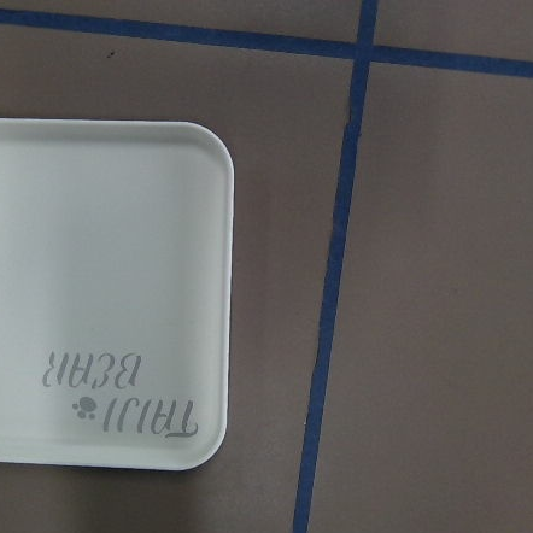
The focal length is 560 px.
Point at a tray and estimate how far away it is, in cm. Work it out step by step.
Pixel: (41, 262)
Opposite edges: (36, 462), (42, 121)
Size in pixels = sqrt((42 - 36)^2 + (462 - 121)^2) = 341 px
True size ≈ 22.4 cm
Distance from the camera = focal length * true size / size in pixels = 560 * 22.4 / 341 = 36.8 cm
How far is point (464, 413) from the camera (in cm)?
36.5
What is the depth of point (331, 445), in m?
0.369
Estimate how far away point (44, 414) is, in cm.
37.4
